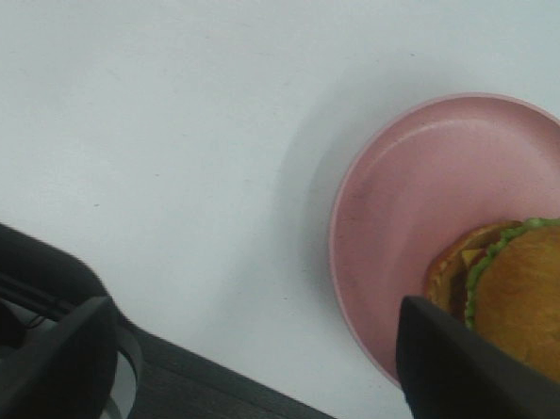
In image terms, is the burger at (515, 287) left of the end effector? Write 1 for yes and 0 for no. 0
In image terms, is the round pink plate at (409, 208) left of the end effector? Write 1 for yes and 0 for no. 0
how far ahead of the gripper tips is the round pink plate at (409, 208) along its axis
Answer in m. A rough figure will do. About 0.20 m along the axis.
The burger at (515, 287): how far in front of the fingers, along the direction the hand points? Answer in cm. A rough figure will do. I'd say 11 cm.
